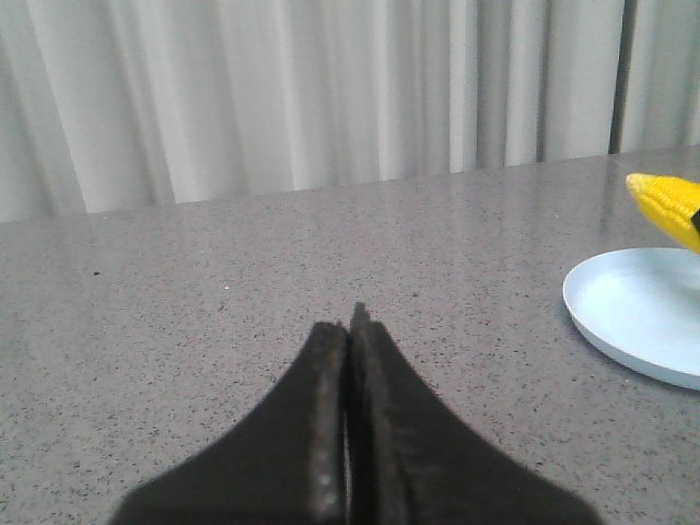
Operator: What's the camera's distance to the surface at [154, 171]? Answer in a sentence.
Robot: The estimated depth of the surface at [154, 171] from the camera is 79.1 cm.
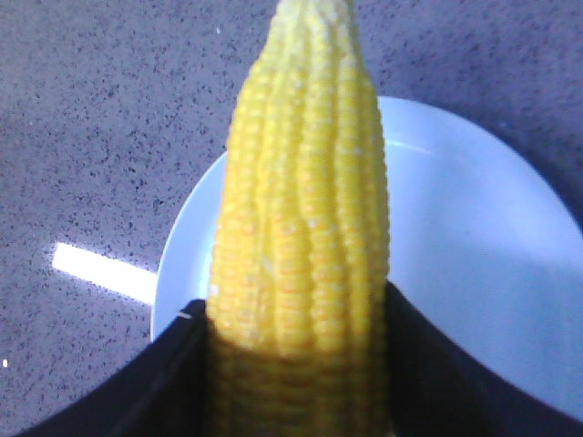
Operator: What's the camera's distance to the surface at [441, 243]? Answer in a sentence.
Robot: The estimated depth of the surface at [441, 243] from the camera is 17.6 cm.
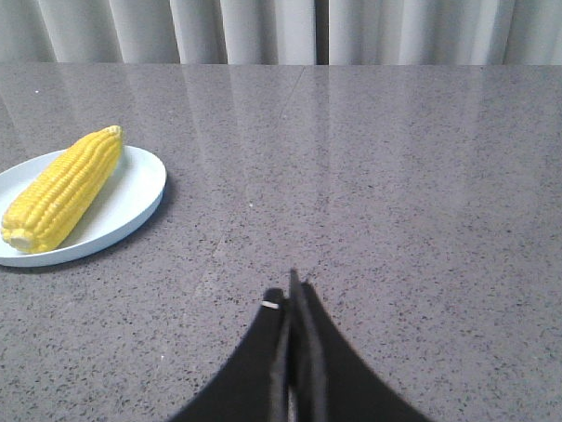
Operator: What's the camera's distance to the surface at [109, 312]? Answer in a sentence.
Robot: The estimated depth of the surface at [109, 312] from the camera is 33.2 cm.
